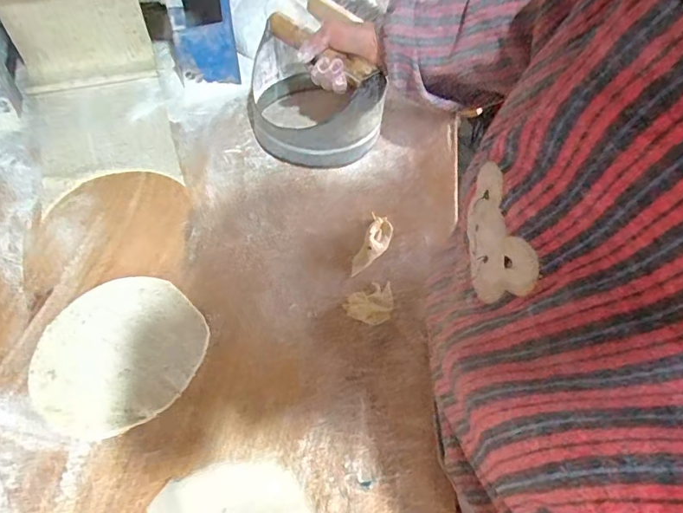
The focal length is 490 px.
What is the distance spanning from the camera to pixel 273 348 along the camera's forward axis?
0.478 metres

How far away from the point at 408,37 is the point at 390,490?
1.402ft

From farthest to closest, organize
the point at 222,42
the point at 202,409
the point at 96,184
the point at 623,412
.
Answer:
the point at 222,42, the point at 96,184, the point at 202,409, the point at 623,412

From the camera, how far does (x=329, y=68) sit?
22.47 inches

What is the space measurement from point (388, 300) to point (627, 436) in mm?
352

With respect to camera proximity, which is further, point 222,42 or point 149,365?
point 222,42

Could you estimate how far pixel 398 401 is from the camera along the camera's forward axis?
453 millimetres

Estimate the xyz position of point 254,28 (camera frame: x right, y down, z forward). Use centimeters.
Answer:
(-14.2, -37.2, 79.3)

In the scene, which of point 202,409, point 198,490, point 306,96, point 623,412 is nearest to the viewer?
point 623,412

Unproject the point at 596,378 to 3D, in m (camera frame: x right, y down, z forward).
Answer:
(0.099, 0.047, 0.196)

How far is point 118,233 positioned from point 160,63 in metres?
0.345

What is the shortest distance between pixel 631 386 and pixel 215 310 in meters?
0.394

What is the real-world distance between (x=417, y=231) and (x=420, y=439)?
0.240 metres

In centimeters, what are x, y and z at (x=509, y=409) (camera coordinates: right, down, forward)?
(7.2, 6.6, 21.4)

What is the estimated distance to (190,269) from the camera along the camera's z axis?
53.2cm

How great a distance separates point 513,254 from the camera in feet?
0.808

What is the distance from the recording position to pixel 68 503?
384 mm

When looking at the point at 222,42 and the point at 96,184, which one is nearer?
the point at 96,184

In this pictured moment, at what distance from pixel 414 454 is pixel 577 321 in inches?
10.20

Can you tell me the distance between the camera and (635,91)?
0.160 m

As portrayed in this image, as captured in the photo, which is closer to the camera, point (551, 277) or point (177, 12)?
point (551, 277)

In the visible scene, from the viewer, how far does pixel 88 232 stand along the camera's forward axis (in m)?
0.555

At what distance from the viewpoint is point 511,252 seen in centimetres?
24.8
